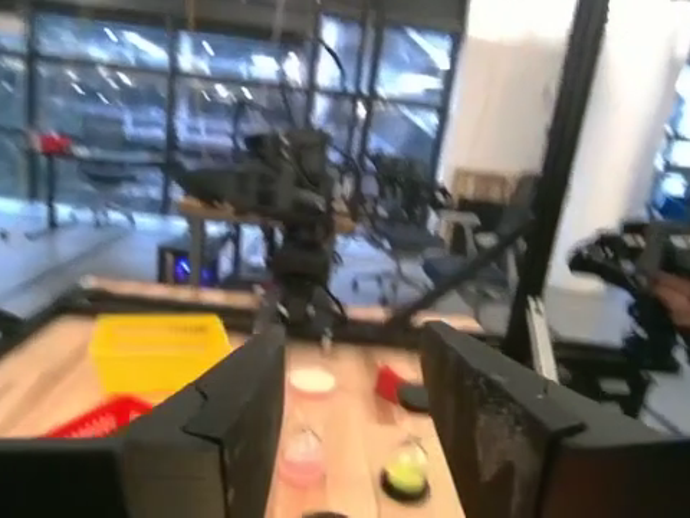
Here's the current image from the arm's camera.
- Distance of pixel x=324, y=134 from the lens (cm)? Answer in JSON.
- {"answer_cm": 64.3}
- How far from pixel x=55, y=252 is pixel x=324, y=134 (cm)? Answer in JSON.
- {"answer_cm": 376.2}
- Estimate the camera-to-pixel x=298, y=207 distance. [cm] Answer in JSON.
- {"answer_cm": 61.2}
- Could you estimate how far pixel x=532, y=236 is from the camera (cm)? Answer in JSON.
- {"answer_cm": 72.1}
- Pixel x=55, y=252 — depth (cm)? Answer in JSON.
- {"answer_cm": 360.5}
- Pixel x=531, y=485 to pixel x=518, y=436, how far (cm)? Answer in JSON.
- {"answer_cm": 0.6}
